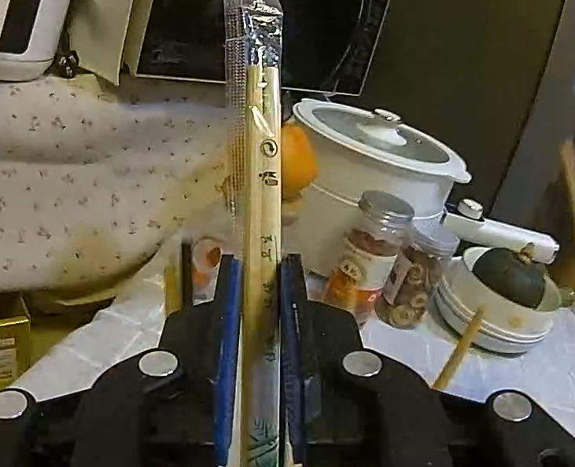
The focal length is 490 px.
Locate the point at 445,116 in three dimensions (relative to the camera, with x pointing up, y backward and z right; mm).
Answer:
(224, -909, 317)

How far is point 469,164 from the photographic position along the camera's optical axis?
888 mm

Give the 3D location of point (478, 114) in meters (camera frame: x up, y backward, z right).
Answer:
(0.217, -0.859, 0.370)

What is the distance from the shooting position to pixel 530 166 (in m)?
0.805

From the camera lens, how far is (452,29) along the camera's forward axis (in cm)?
86.0

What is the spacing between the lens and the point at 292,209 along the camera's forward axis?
0.460 metres

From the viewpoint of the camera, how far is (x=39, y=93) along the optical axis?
0.483 meters

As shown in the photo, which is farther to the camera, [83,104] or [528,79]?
[528,79]

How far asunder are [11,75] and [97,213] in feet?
0.710

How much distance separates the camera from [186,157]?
0.675m

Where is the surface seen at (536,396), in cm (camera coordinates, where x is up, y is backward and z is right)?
(-20.0, -49.0, 28.6)

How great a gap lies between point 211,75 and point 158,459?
56.6 centimetres

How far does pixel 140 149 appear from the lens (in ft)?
2.012

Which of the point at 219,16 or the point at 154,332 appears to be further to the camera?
the point at 219,16

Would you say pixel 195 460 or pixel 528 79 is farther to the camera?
pixel 528 79

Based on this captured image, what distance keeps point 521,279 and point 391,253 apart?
0.186m

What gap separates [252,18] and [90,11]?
19.58 inches

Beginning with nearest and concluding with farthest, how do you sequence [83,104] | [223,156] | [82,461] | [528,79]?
[82,461] < [83,104] < [223,156] < [528,79]

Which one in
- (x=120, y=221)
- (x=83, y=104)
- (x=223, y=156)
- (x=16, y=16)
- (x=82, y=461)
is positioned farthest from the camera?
(x=223, y=156)

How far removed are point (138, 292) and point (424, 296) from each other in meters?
0.312

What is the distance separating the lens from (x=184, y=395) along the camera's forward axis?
8.1 cm

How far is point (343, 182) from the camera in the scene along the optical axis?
0.530 meters

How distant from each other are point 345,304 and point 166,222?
30.3cm
